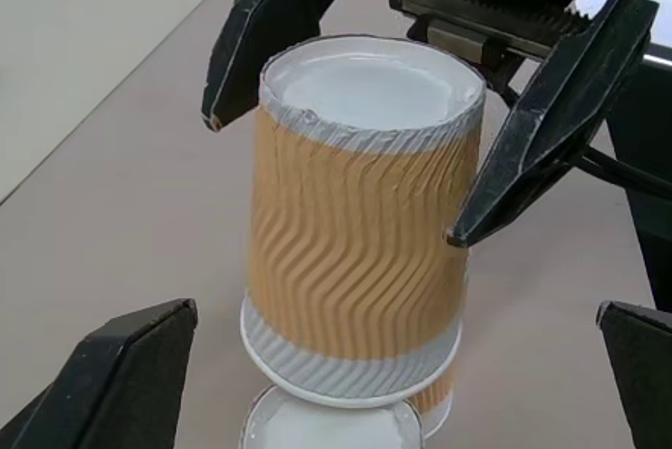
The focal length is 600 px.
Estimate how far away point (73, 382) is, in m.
0.071
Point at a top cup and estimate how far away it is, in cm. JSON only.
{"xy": [368, 130], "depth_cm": 12.3}
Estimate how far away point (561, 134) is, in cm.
12.0
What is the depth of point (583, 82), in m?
0.124
